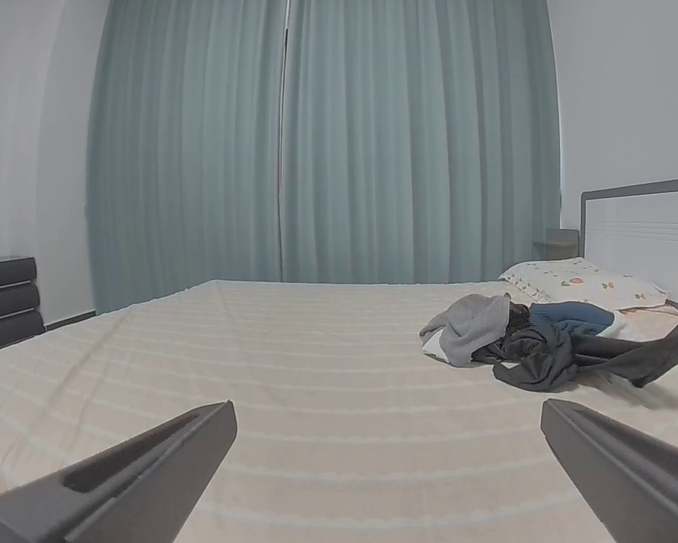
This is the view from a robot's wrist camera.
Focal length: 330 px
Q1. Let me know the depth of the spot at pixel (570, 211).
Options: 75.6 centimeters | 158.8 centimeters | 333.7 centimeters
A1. 158.8 centimeters

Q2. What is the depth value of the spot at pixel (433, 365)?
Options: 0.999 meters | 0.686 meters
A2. 0.686 meters

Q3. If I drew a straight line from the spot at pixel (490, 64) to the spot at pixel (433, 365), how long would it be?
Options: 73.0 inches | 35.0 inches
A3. 73.0 inches

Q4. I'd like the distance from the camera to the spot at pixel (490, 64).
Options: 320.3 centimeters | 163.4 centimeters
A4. 163.4 centimeters

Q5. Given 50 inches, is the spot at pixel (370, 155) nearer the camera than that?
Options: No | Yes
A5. No

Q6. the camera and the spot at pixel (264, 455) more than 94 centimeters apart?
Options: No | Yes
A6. No

